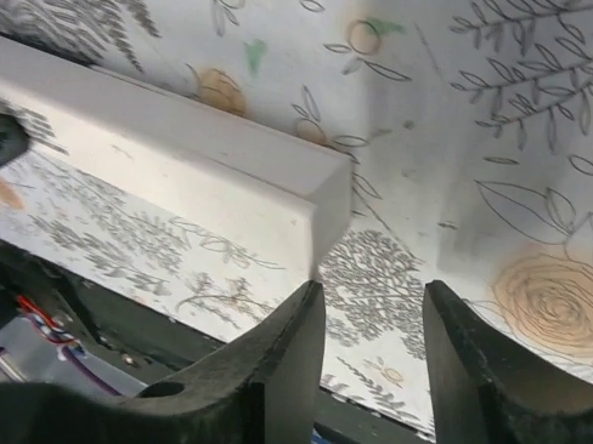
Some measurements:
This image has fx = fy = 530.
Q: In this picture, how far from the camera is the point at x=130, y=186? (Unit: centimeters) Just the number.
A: 17.7
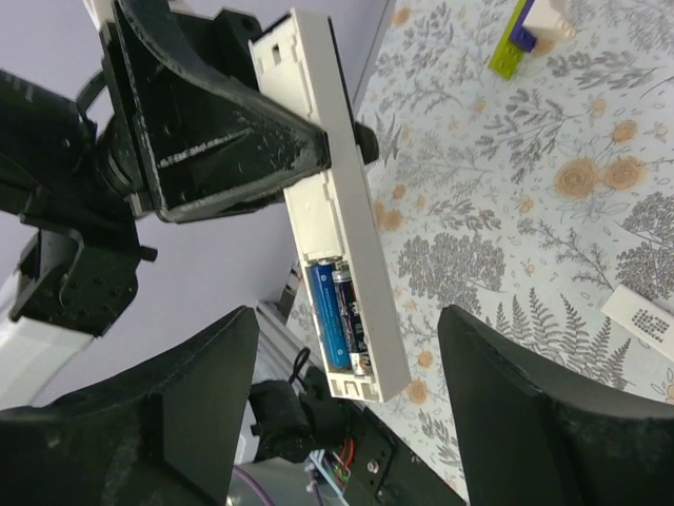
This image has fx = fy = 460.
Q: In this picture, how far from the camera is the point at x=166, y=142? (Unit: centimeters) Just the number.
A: 19.9
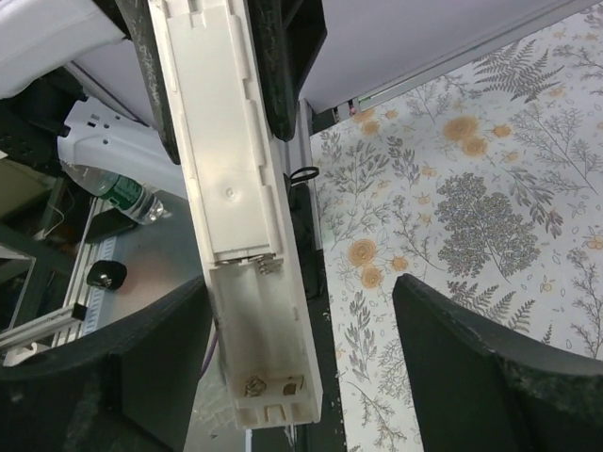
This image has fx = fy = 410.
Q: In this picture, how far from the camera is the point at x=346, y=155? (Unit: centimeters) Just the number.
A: 64.3
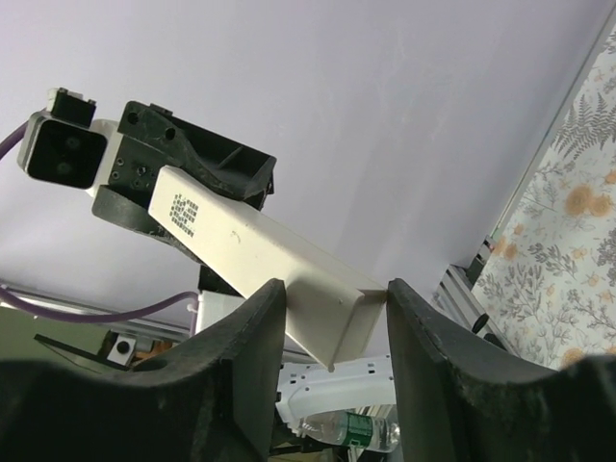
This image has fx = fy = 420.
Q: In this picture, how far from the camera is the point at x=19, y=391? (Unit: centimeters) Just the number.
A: 3.4
